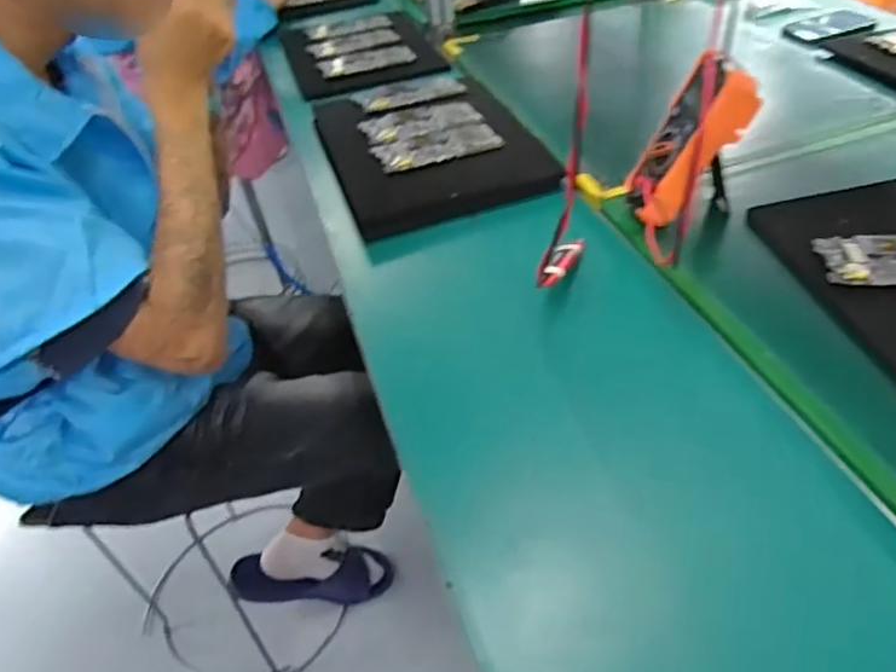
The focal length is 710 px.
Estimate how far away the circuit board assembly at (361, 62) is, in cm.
115.5
